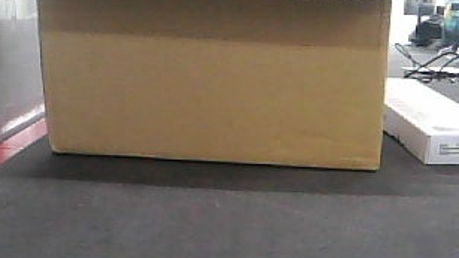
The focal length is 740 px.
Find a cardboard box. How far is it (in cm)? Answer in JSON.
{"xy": [167, 64], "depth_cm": 96.7}
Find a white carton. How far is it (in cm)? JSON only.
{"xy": [432, 124], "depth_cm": 113.8}
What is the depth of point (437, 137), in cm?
107.6
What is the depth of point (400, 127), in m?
1.20
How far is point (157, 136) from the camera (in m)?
1.00
